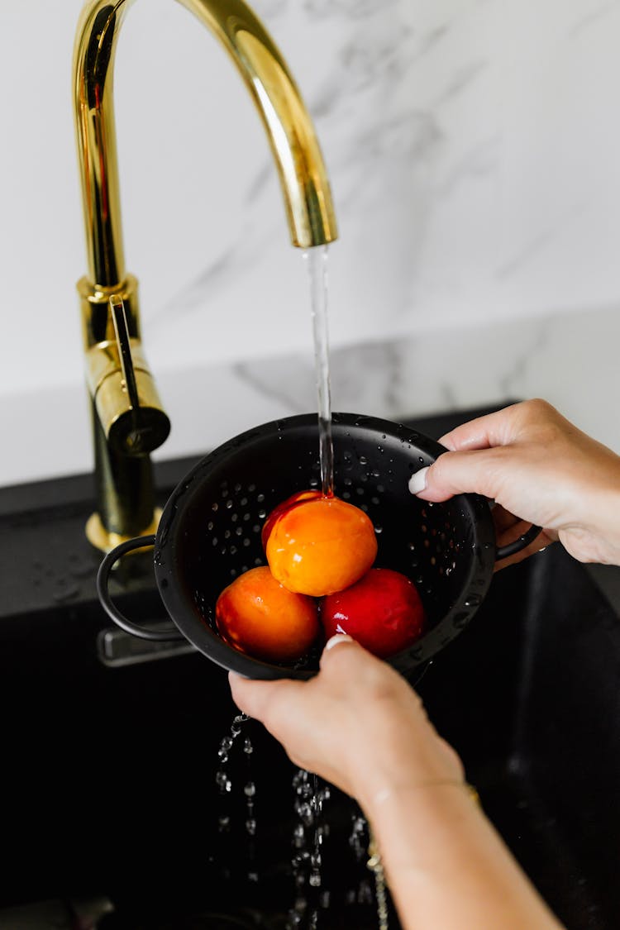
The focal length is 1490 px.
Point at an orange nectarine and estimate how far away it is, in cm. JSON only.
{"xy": [319, 544], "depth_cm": 83.5}
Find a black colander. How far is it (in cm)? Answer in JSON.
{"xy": [288, 469], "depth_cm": 90.6}
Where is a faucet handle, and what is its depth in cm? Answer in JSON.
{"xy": [126, 388], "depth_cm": 89.2}
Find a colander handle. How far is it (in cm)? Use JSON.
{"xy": [113, 608], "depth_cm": 82.1}
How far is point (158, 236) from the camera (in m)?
1.060
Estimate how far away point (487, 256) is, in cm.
114.6
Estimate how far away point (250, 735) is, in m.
1.068
